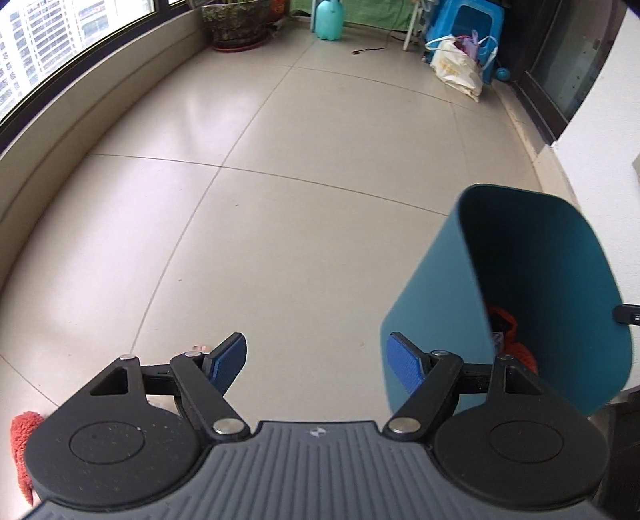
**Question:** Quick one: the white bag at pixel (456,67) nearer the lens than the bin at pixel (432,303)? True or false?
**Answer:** False.

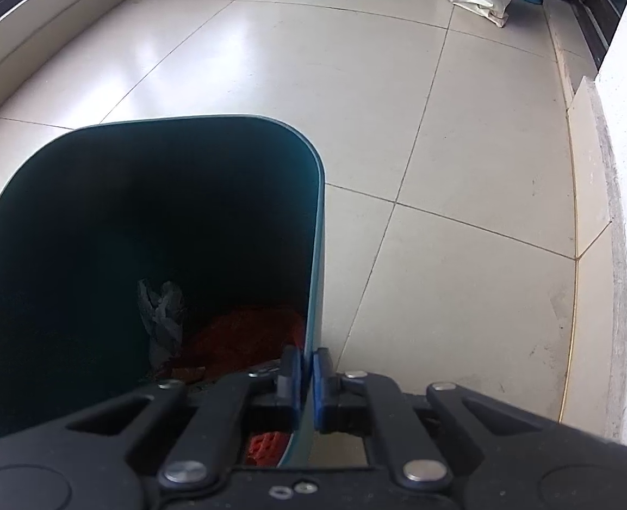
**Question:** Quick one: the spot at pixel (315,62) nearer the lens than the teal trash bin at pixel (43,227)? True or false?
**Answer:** False.

